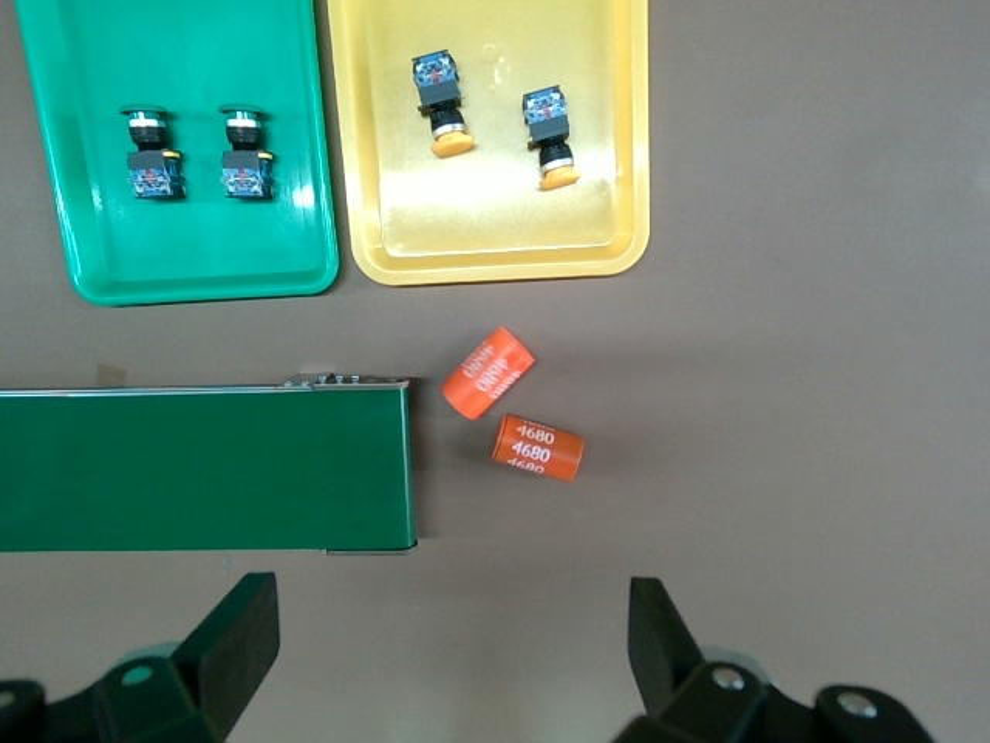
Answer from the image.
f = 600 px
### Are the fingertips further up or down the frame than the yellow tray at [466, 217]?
down

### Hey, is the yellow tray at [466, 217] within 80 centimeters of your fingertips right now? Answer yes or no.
yes

